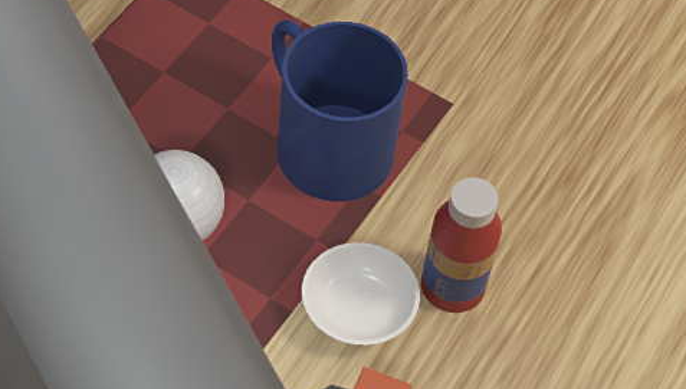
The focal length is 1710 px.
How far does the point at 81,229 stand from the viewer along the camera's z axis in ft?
1.62

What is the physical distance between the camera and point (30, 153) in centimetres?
50.1

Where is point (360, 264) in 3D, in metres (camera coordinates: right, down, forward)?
(0.012, 0.047, 1.166)

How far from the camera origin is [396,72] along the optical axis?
3.850ft

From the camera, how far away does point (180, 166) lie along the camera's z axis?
1130mm

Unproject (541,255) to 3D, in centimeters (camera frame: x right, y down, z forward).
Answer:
(13.8, 4.2, 119.1)

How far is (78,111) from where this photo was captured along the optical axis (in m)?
0.51

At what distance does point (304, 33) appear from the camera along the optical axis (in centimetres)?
116.2

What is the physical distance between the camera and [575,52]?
1295 mm

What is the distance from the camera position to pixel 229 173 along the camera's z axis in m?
1.21

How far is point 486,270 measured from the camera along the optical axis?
1126 millimetres
